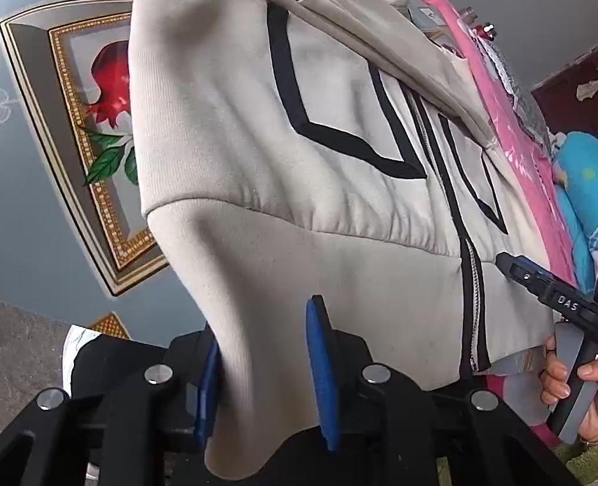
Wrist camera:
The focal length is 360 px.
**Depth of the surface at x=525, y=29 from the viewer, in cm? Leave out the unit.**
208.5

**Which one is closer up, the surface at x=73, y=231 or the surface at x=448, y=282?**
surface at x=73, y=231

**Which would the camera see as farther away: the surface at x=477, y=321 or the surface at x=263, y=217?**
surface at x=477, y=321

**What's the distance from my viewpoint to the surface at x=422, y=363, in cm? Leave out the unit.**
19.6

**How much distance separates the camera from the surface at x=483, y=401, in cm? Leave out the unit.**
7.0

